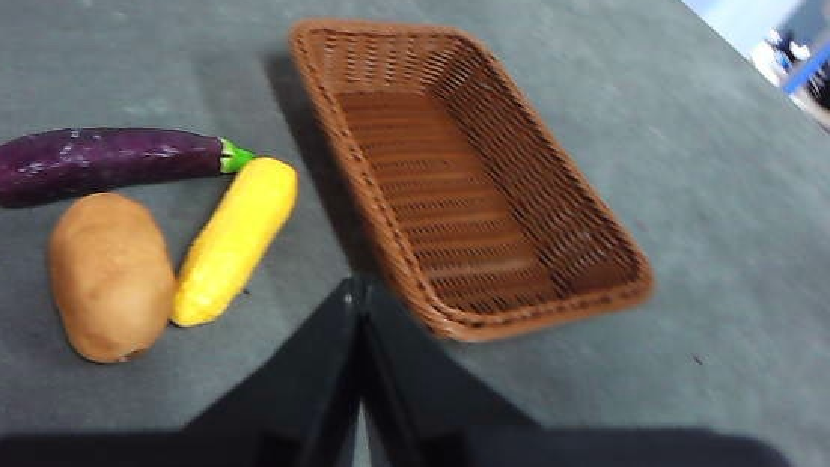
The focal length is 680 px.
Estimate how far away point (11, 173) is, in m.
0.383
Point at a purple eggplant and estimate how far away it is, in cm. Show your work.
Position in the image: (51, 166)
Edge pixels: (110, 128), (119, 185)
Size in the image = sqrt((119 - 110)^2 + (185 - 128)^2) = 58 px
Actual size ≈ 3.5 cm
Distance = focal length * actual size / size in the image = 680 * 3.5 / 58 = 41.0 cm
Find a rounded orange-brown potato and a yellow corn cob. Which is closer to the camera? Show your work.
Rounded orange-brown potato: at (112, 273), depth ≈ 33.4 cm
Yellow corn cob: at (222, 258), depth ≈ 38.9 cm
Compare the depths: 33.4 < 38.9
Closer: rounded orange-brown potato
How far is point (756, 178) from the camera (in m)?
0.735
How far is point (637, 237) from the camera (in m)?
0.595
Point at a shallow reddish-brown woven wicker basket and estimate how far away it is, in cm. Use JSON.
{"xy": [496, 241], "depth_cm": 51.7}
